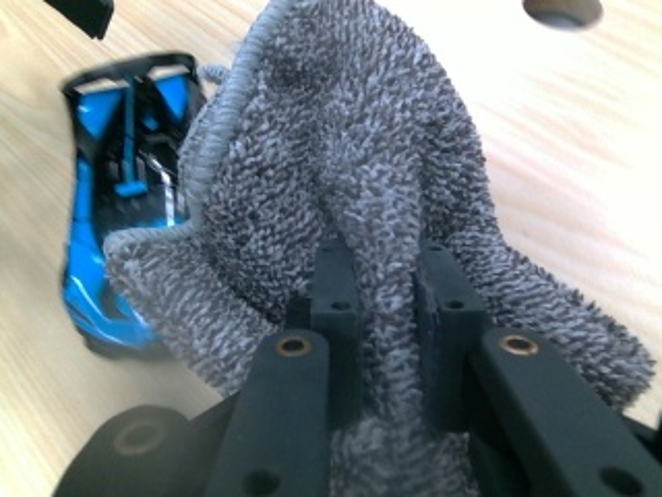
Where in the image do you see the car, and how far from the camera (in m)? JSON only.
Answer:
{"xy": [123, 208], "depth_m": 0.190}

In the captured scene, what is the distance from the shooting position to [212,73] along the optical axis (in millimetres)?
242

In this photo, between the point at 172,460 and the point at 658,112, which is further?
the point at 658,112

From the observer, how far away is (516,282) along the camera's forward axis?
9.7 cm

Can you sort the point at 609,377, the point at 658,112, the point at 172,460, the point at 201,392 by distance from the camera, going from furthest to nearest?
the point at 658,112
the point at 201,392
the point at 609,377
the point at 172,460

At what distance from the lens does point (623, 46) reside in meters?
0.26

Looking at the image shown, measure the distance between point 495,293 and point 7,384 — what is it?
193 millimetres

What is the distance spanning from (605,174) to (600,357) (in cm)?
16.8

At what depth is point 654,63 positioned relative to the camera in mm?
253

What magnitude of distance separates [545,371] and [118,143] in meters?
0.20

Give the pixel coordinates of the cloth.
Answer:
[356,135]

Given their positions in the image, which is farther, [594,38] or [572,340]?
[594,38]

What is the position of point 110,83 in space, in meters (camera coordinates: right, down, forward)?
(-0.110, -0.082, 0.225)

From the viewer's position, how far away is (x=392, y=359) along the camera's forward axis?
81 millimetres

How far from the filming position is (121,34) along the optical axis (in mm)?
296

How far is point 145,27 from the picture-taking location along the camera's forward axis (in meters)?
0.30

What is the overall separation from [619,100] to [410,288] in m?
0.23

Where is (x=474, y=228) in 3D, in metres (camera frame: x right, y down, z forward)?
(0.034, -0.005, 0.104)

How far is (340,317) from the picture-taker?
7.2 centimetres
